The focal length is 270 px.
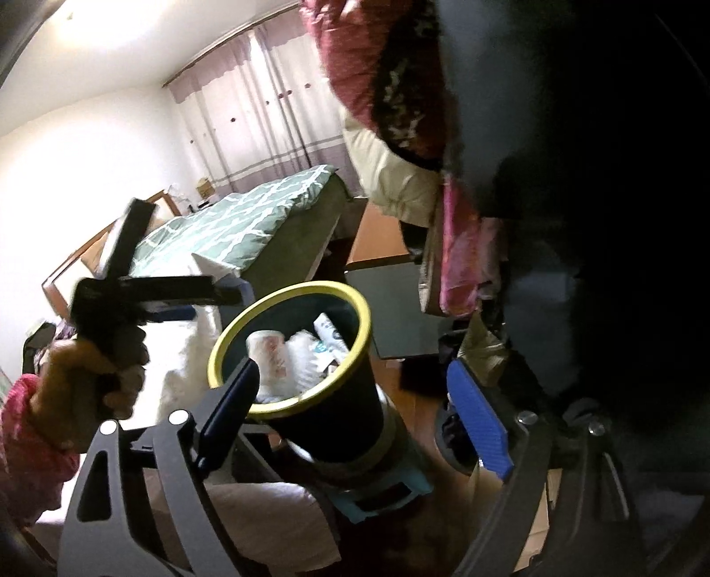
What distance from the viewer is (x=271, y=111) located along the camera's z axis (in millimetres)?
2506

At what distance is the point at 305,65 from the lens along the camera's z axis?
2.151 meters

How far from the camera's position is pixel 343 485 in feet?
1.492

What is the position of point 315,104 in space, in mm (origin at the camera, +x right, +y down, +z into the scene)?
(-394, -1998, 2429)

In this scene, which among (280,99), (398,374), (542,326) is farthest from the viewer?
(280,99)

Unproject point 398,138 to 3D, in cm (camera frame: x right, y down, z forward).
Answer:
(4.3, -14.2, 22.5)

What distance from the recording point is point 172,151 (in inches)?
105.11

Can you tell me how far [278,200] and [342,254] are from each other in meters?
0.715

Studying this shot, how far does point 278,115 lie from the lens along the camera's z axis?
252.5 centimetres

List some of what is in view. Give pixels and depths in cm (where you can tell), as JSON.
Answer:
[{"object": "hanging clothes", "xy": [399, 89], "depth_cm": 18.1}, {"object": "bottle", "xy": [266, 350]}]

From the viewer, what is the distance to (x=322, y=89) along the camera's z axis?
231.1cm

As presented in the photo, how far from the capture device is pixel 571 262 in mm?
131

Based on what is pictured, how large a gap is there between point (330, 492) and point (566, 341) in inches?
22.15

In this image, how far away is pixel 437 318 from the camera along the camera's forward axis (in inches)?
29.63

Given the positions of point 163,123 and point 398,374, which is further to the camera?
point 163,123

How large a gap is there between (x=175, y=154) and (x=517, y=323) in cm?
399.3

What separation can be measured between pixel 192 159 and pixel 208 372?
378.0 centimetres

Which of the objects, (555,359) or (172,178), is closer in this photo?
(555,359)
